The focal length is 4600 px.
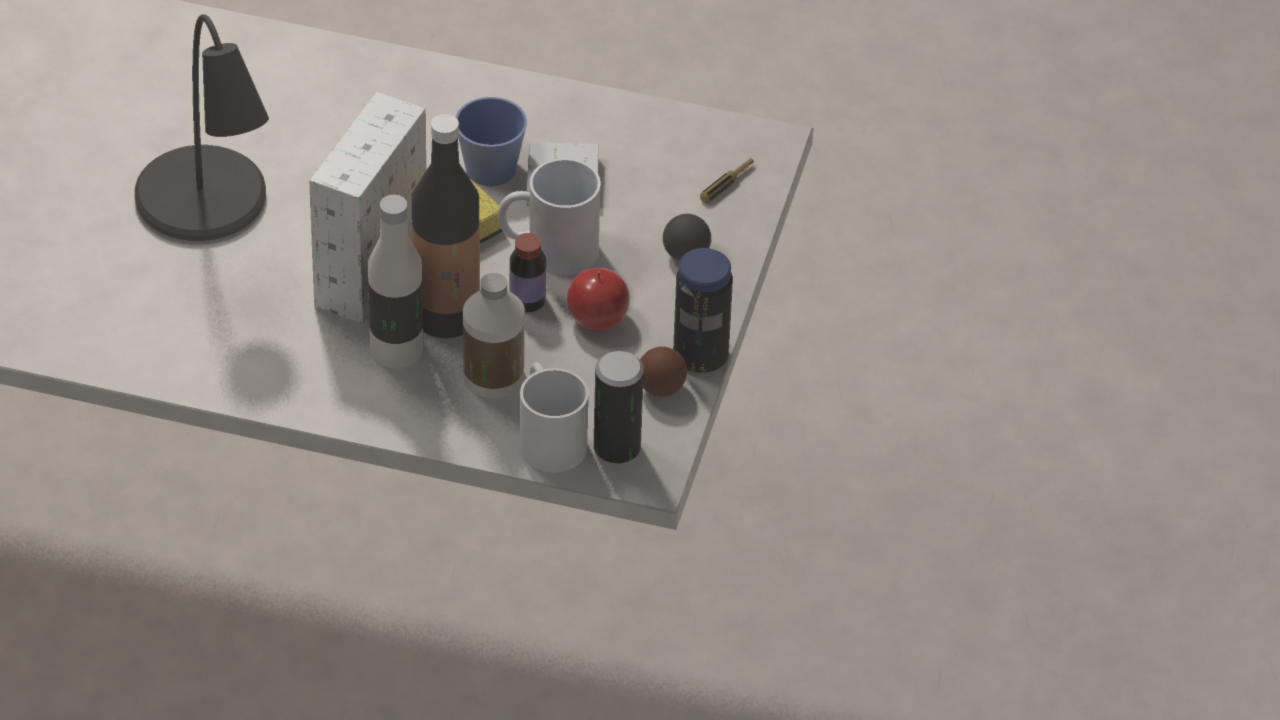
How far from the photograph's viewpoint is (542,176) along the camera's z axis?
529.3 centimetres

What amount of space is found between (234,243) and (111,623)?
78.2cm

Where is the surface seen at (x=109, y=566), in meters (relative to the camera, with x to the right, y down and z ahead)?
(-0.691, 0.269, 5.992)

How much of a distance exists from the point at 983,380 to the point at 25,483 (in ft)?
4.26

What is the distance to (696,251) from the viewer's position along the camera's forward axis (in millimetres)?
5141

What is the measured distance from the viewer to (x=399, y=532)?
6.04 m

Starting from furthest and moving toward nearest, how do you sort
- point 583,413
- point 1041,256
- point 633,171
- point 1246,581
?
1. point 1041,256
2. point 1246,581
3. point 633,171
4. point 583,413

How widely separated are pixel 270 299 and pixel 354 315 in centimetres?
10.4

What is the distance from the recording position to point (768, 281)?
20.930 feet

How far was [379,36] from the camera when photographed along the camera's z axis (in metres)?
6.71

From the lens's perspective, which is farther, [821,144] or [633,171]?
[821,144]

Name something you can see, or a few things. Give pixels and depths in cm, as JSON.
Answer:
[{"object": "mug", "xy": [561, 214], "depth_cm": 524.4}]

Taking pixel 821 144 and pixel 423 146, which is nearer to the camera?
pixel 423 146

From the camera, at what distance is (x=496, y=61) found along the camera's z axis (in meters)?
6.67

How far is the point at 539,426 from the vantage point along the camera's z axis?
5055 mm

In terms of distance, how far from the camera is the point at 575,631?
5.93 metres

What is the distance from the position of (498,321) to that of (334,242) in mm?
221

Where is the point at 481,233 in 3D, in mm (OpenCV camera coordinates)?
(-184, -147, 5336)
